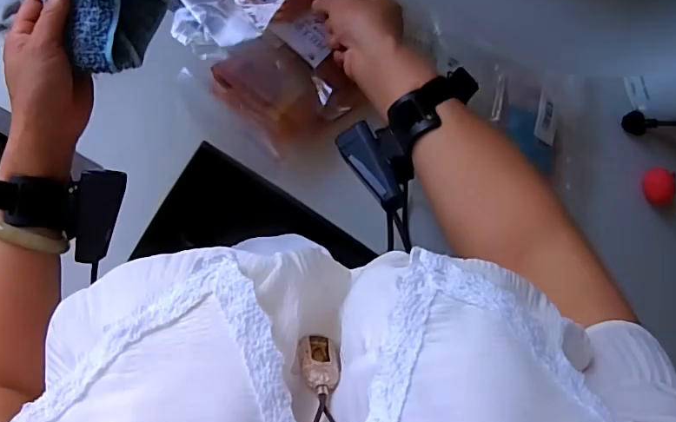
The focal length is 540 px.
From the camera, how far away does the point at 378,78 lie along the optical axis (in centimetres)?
41.4

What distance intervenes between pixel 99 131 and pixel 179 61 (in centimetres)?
10.7

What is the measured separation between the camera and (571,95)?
625 millimetres

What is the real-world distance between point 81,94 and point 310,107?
223 millimetres

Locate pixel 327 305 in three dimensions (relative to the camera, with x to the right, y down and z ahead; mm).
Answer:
(-5, 44, 250)

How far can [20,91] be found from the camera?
321 millimetres

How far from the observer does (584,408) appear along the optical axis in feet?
0.60

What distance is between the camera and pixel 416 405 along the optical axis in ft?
0.59

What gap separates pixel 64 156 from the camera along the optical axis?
1.152 ft

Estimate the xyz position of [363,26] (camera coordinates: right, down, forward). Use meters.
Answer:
(0.025, -0.152, 0.422)

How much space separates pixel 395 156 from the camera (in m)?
0.40

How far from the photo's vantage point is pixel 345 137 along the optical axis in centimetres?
42.1

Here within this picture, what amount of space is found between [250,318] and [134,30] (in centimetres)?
28.4

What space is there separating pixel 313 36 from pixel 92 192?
267 mm

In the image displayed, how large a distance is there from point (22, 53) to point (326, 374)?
0.30 metres

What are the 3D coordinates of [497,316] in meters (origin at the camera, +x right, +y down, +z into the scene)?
(0.063, 0.038, 0.198)

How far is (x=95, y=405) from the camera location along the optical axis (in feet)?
0.56
